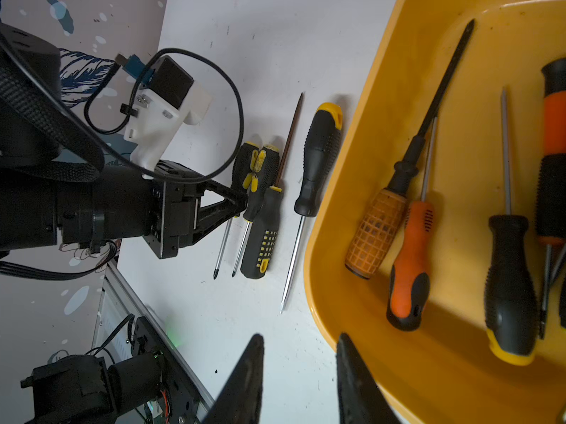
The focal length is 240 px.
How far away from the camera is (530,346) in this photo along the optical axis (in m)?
0.121

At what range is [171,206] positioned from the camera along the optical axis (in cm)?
18.8

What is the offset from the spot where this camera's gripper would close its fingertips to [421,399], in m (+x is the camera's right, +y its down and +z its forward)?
(0.073, 0.049, 0.036)

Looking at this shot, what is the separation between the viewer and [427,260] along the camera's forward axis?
166mm

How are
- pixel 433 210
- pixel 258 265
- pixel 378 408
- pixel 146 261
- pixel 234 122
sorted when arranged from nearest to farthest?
pixel 378 408 → pixel 433 210 → pixel 258 265 → pixel 234 122 → pixel 146 261

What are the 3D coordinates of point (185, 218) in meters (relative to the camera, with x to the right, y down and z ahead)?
(-0.079, 0.005, 0.198)

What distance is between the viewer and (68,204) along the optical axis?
0.537 feet

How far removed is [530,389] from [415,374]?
0.062 meters

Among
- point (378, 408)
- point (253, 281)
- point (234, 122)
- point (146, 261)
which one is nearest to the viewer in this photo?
point (378, 408)

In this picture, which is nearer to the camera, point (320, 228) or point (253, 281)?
point (320, 228)

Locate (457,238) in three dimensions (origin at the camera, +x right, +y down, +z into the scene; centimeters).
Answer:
(12.0, 1.7, 15.7)

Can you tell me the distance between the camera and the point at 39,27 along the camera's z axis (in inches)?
15.77

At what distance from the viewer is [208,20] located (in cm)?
38.1

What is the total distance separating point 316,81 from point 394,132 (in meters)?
0.112

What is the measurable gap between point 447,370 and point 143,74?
0.274 m

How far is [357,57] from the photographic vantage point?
216 millimetres

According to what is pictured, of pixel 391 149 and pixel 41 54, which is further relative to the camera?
pixel 391 149

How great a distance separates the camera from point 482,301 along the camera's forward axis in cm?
14.7

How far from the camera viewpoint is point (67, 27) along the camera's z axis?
421 millimetres

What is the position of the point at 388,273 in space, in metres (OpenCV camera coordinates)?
(0.083, 0.045, 0.182)

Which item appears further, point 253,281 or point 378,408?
point 253,281

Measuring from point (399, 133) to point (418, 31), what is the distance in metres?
0.059

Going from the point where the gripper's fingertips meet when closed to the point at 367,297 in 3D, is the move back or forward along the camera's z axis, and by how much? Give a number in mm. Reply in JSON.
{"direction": "forward", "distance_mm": 80}

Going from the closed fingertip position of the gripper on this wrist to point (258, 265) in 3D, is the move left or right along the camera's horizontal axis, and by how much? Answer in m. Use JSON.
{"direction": "left", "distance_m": 0.029}

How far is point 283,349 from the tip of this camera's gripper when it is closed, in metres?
0.171

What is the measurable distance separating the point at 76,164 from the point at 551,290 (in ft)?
0.971
